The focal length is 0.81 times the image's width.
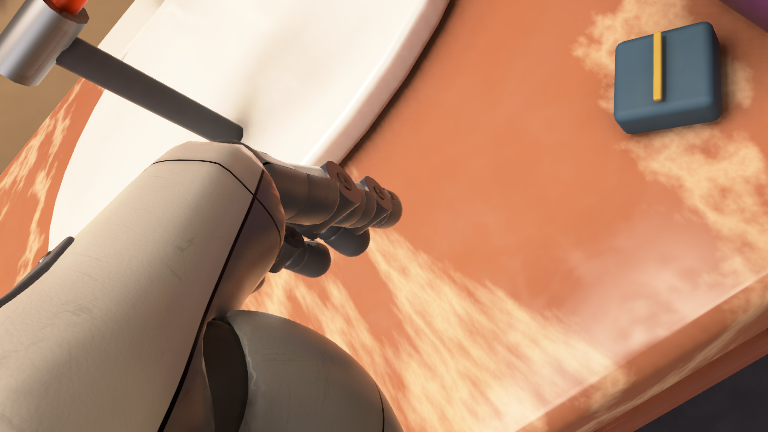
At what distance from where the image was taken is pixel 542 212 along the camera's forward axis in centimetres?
37.1

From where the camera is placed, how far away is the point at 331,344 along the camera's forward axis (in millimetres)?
110

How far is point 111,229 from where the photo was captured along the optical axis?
0.104 meters

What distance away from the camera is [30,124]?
1.694m

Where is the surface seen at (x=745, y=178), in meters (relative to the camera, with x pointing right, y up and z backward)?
(0.178, 0.018, -0.308)

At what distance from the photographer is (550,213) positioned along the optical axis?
14.47 inches

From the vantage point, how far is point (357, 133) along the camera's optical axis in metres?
0.473

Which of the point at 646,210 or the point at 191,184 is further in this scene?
the point at 646,210

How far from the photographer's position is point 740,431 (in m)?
0.984

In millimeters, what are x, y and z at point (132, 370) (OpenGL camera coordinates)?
(-32, -20, -80)

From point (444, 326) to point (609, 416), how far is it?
0.105m

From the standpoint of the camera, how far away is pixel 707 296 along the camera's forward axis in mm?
302

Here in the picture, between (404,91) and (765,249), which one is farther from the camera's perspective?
(404,91)

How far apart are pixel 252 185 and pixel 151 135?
0.551 metres

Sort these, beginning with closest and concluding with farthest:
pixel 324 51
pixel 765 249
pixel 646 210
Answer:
pixel 765 249 < pixel 646 210 < pixel 324 51

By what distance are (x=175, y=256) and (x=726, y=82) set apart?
0.322 m

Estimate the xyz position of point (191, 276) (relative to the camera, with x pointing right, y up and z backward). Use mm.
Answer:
(-30, -10, -99)

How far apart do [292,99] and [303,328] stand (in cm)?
41.7

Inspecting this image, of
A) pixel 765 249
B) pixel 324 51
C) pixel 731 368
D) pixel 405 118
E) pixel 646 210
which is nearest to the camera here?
pixel 765 249

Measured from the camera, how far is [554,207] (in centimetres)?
36.7

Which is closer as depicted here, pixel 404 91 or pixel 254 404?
pixel 254 404

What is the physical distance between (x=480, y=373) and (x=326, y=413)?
10.88 inches

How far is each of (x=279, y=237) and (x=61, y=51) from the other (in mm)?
367
